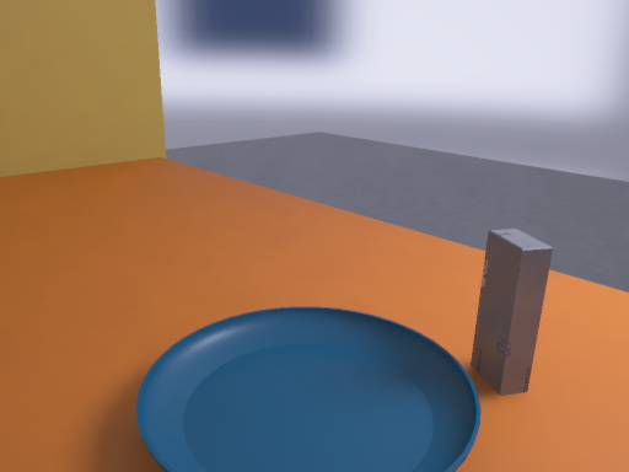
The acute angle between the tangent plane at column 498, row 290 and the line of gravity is 0 deg.
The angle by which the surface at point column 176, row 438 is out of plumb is 66 deg.
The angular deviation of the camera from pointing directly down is 71 deg.
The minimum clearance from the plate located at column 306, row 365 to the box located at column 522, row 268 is 2.7 centimeters.
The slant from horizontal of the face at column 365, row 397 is 0 deg.
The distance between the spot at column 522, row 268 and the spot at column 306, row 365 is 15.1 centimeters.
